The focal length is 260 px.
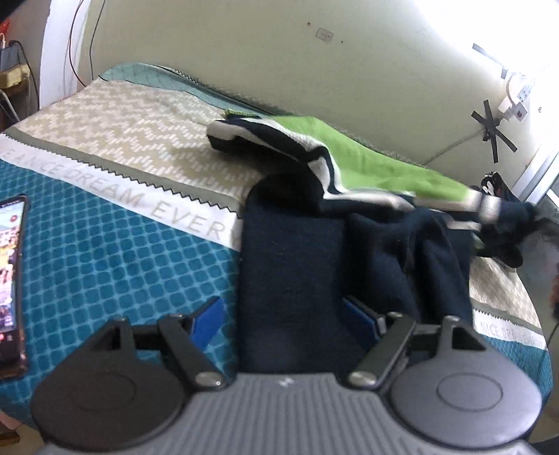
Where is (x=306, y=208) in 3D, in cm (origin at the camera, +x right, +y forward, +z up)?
(2.2, 25.6, 3.5)

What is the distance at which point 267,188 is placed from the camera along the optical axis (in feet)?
0.860

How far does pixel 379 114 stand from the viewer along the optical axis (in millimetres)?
513

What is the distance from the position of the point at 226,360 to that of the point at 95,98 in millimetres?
464

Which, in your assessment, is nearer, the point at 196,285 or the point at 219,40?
the point at 196,285

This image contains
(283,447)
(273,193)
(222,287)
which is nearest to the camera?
(283,447)

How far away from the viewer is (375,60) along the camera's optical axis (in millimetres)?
423

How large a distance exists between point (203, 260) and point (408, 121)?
56.5cm

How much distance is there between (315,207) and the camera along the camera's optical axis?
254 millimetres

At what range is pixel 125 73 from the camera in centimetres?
38.9

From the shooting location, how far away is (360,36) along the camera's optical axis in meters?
0.388

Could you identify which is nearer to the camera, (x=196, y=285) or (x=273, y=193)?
(x=196, y=285)

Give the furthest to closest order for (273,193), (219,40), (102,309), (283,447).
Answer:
(219,40), (273,193), (102,309), (283,447)

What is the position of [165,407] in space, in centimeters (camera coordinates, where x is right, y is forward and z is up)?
(-2.8, 4.8, -3.9)

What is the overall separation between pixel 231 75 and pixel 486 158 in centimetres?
70.2

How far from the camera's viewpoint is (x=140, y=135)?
27.7cm

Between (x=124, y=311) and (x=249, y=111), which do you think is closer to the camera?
(x=124, y=311)

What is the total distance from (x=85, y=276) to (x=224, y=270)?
109 millimetres

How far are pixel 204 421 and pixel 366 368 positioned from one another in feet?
0.148

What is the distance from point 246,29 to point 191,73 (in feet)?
0.500

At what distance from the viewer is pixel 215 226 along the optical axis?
22.4 centimetres

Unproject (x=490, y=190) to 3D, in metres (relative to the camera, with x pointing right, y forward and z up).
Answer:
(0.515, 0.490, 0.132)

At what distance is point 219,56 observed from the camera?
0.429 m
